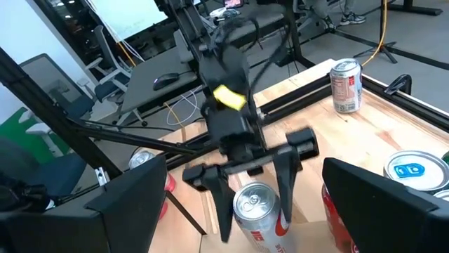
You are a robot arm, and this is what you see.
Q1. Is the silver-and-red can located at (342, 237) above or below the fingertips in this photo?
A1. below

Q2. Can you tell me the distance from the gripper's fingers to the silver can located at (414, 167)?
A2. 21.3 cm

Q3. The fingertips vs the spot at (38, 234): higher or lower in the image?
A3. higher

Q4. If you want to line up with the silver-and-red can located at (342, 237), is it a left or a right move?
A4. right

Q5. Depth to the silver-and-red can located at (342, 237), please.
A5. 28.4 cm

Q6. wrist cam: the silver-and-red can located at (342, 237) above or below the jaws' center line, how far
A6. down 17.5 cm

